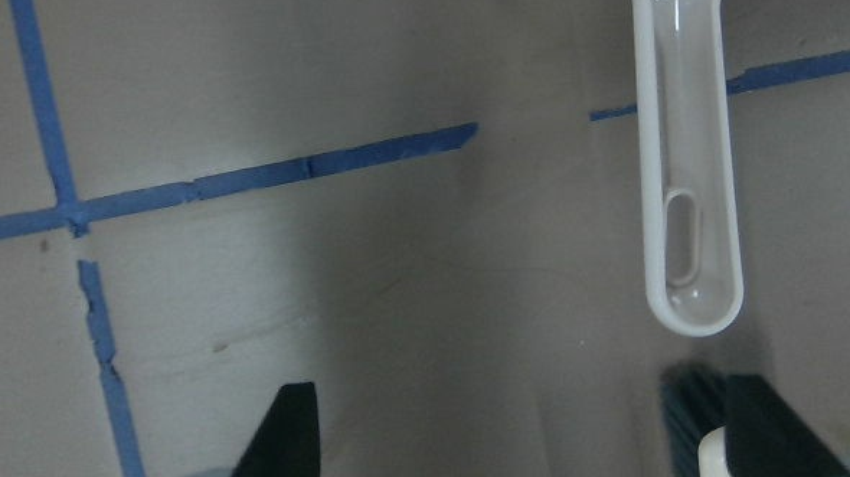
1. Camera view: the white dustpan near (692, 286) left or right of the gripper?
right
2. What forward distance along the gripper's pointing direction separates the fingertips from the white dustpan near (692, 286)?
7.1 centimeters
